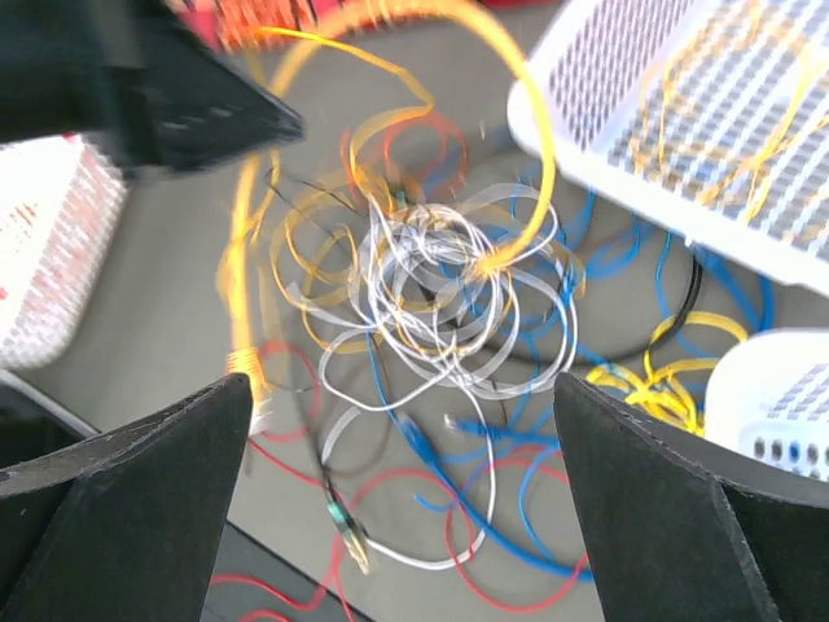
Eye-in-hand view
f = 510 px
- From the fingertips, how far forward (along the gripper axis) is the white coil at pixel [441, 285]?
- Roughly 0.210 m.
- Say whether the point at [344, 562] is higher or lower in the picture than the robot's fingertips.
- The point at [344, 562] is lower in the picture.
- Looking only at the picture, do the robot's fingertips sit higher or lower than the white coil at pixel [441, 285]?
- In the picture, the robot's fingertips appear lower than the white coil at pixel [441, 285].
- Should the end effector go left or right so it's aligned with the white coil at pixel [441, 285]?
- That's right.
